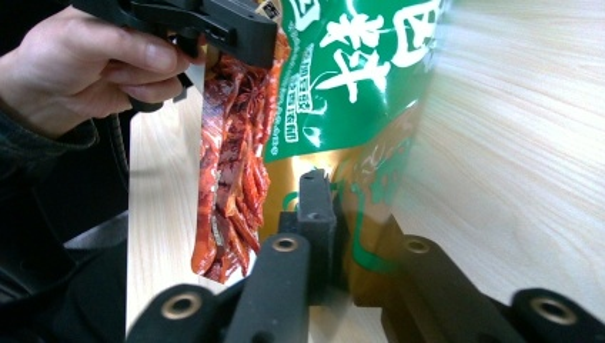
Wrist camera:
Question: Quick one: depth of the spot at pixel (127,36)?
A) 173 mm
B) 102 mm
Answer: A

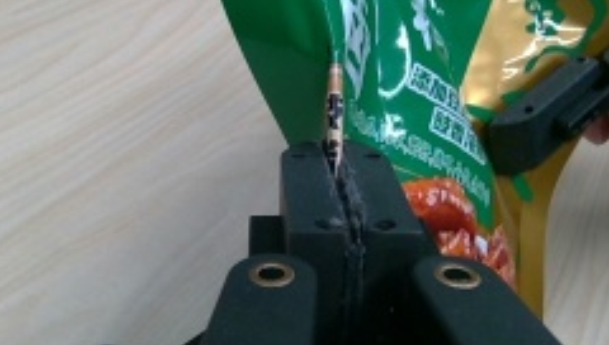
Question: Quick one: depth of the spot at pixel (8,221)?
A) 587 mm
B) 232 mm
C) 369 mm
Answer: B

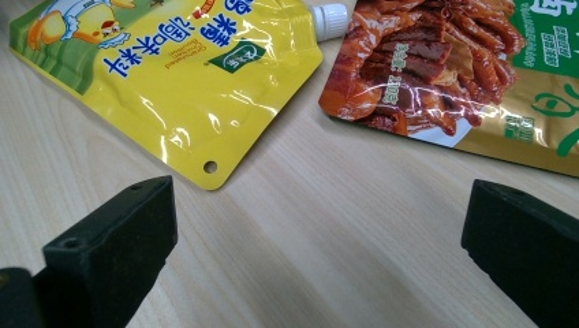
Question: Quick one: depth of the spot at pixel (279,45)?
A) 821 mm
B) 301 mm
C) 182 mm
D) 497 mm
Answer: C

